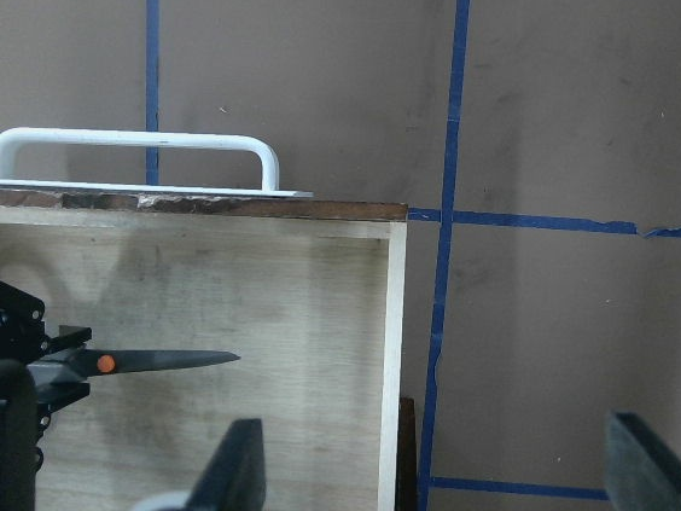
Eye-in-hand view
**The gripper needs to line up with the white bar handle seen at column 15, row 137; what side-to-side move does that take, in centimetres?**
left 23.3

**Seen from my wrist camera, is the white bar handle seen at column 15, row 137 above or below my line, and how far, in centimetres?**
up 9.0

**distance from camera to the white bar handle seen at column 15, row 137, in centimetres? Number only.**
32.8

